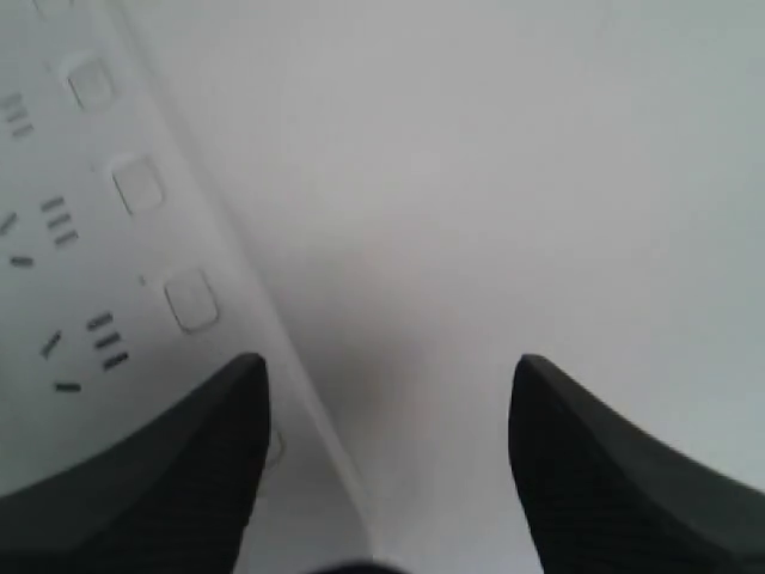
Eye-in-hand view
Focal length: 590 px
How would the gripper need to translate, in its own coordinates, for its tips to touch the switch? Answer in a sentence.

Relative to the gripper's fingertips, the switch is positioned 53 millimetres to the left, 7 millimetres up and 50 millimetres forward.

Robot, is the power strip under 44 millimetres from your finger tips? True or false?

False.

